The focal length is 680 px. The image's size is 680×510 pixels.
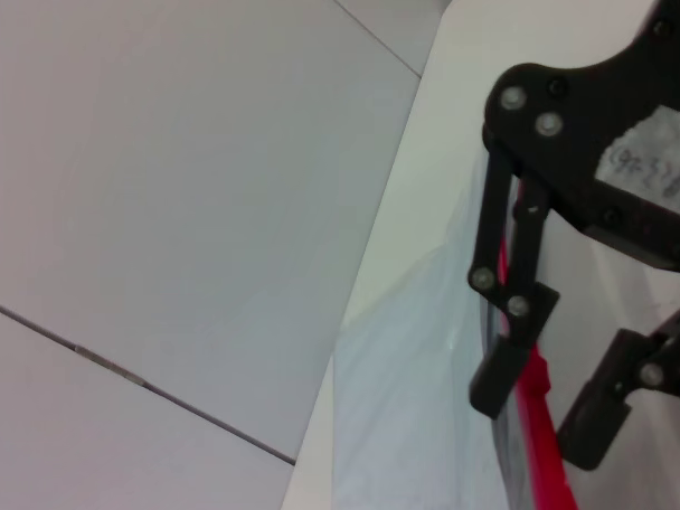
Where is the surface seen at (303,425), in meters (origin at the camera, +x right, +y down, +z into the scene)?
(-0.026, 0.121, 0.480)

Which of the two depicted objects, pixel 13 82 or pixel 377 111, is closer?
pixel 13 82

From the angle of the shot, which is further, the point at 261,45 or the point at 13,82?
the point at 261,45

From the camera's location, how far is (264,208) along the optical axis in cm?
51.5

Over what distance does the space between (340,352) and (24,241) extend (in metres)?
0.232

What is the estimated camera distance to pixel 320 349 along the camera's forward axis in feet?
1.677

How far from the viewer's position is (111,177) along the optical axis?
1.441 feet

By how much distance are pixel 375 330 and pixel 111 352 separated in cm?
18.0

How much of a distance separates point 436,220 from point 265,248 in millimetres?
127

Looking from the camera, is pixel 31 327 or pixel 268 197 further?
pixel 268 197

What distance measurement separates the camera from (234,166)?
20.00 inches

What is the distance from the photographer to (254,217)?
0.507 meters

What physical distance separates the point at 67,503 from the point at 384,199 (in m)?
0.352

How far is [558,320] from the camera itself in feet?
1.091

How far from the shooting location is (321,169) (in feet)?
1.868

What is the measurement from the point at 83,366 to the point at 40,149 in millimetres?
134

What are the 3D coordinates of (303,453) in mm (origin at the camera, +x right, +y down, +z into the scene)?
(-25, 136, 465)

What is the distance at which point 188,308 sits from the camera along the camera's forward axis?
448 mm

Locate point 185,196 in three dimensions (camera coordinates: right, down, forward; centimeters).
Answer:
(-10.7, -4.1, 47.2)

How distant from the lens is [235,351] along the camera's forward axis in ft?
1.513

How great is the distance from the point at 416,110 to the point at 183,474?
0.410m
